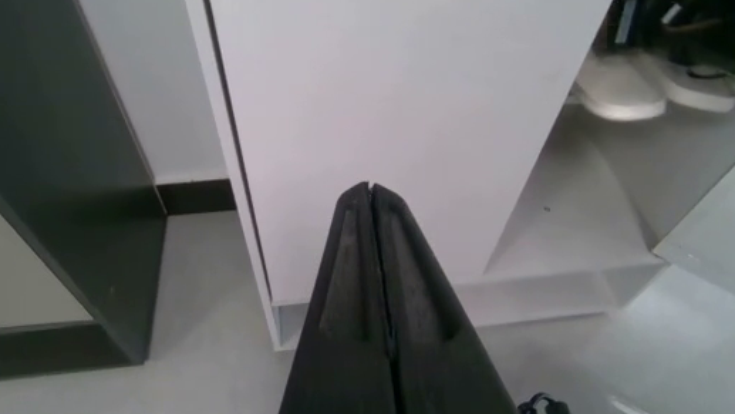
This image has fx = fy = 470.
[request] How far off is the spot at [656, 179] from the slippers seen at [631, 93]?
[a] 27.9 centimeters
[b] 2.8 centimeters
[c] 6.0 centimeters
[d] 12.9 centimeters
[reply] [a]
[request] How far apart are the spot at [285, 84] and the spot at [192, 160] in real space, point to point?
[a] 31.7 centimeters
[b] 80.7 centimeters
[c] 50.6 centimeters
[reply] [c]
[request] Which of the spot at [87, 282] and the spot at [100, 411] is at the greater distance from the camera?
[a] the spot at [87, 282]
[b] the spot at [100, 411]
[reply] [b]
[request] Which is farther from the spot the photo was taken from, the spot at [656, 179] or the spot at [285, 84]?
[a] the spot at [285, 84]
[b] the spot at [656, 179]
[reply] [b]
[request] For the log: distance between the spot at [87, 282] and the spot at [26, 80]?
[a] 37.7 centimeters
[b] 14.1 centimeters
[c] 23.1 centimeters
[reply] [c]
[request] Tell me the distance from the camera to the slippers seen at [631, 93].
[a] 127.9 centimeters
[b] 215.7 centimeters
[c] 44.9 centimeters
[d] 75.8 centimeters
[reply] [c]
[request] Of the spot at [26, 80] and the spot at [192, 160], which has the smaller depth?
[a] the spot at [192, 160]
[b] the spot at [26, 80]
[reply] [b]
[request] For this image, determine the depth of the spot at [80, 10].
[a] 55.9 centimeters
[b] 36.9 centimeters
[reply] [a]
